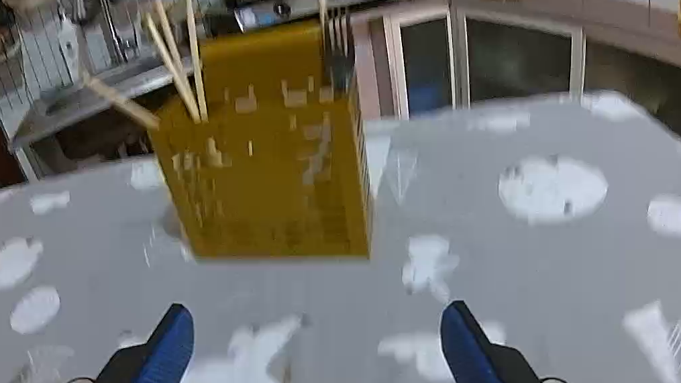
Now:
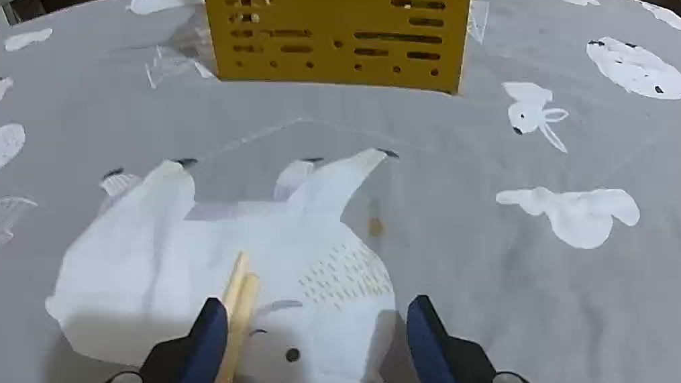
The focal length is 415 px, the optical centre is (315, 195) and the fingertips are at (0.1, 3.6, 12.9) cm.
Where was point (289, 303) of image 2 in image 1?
out of view
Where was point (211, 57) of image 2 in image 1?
[188, 242]
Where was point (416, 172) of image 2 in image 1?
[323, 334]
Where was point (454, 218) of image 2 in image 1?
[342, 367]
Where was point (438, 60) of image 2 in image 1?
[346, 237]
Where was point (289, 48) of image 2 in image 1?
[239, 240]
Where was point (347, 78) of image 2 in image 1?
[285, 254]
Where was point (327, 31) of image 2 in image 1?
[263, 224]
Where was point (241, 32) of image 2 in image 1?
[205, 225]
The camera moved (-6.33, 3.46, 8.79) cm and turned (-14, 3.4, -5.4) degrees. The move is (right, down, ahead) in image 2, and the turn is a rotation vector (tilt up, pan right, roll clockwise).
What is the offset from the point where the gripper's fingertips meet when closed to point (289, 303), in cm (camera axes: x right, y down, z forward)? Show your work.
In image 1: out of view, so can't triangulate
Depth by eye ≈ 14.5 cm
Right of the camera = (x - centre x) × depth / focal length = (289 - 315) × 14.5 / 415 = -0.9 cm
Down from the camera = (y - centre y) × depth / focal length = (303 - 195) × 14.5 / 415 = 3.8 cm
From the fingertips = (right, down, depth) - fingertips = (-0.9, 3.8, 14.5) - (0.1, 3.6, 12.9) = (-1.0, 0.2, 1.6) cm
Would closing now pinch that exact spot? maybe
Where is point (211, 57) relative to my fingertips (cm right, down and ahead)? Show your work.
In image 1: (188, 242)
Lens distortion: too large to triangulate
Depth by eye ≈ 27.4 cm
Right of the camera ≈ -7.3 cm
Down from the camera ≈ -9.7 cm
From the fingertips = (right, down, depth) - fingertips = (-7.3, -9.7, 27.4) - (0.1, 3.6, 12.9) = (-7.4, -13.3, 14.5) cm
Would closing now pinch that exact spot? no
